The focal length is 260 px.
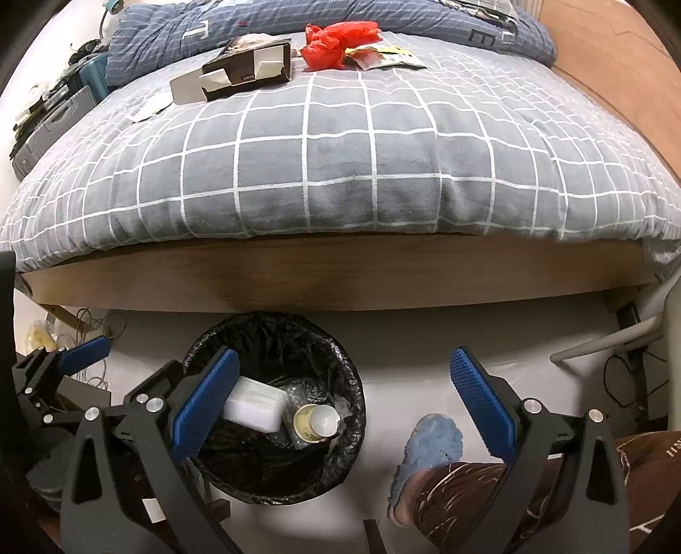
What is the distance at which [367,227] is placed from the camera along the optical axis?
0.643ft

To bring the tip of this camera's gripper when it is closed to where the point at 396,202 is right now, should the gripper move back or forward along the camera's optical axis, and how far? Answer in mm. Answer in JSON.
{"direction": "forward", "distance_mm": 48}

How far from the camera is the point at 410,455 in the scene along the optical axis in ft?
1.43

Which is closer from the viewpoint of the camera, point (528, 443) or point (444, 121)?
point (528, 443)

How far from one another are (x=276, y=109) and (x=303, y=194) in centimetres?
8.0

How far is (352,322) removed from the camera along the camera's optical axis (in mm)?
633

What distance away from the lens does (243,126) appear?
165 mm

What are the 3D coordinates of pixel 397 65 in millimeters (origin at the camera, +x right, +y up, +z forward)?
(68, 286, 264)

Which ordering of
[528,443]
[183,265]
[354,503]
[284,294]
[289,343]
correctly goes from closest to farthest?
[528,443] < [183,265] < [284,294] < [289,343] < [354,503]

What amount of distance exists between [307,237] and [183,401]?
181 mm

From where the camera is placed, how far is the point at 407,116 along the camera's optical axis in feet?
0.56

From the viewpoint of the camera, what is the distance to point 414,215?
0.18 m

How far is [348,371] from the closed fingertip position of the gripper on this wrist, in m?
0.22

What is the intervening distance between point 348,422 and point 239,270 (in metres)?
0.23

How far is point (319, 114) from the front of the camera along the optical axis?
0.17m

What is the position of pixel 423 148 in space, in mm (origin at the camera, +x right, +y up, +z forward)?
(55, 92, 166)

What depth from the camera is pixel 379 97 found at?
186 mm

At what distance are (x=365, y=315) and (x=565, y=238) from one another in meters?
0.50

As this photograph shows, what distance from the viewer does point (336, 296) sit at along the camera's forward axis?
0.34m

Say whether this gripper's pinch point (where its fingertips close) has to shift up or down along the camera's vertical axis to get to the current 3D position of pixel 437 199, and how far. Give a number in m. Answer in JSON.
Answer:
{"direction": "up", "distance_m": 0.093}

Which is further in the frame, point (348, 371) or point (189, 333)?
point (189, 333)

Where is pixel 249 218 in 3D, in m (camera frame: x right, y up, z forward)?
(-0.070, 0.043, 0.178)

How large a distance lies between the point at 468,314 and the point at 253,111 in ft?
2.14

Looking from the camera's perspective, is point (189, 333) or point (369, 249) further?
point (189, 333)

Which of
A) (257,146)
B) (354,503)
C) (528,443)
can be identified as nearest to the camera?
(528,443)

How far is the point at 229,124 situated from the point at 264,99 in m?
0.04

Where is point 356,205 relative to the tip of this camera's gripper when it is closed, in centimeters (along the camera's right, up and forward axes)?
(0.6, 8.7, 5.1)
